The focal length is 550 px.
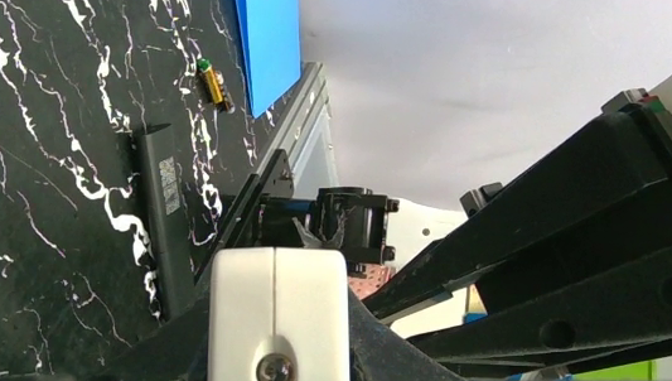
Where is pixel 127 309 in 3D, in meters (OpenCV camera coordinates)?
(-0.149, 0.085, 0.377)

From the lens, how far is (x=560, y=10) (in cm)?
65.3

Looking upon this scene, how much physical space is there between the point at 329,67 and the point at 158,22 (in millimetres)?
400

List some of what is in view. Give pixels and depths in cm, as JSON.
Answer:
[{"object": "remote end-on", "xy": [279, 374], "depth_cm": 8.0}]

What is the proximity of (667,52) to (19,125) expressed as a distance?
2.220ft

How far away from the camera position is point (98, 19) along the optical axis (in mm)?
336

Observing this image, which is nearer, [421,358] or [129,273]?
[421,358]

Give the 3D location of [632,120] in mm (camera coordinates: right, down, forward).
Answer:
(77, -18, 150)

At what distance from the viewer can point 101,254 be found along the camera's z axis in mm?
346

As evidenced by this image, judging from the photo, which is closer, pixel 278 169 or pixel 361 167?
pixel 278 169

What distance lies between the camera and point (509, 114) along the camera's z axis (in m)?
0.761

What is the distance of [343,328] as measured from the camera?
0.084 metres

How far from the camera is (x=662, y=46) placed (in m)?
0.654

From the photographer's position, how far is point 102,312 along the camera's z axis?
0.350 m

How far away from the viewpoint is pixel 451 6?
680 mm

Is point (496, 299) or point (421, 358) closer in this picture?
point (421, 358)

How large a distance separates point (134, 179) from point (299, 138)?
0.361m

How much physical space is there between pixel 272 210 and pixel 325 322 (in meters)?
0.490
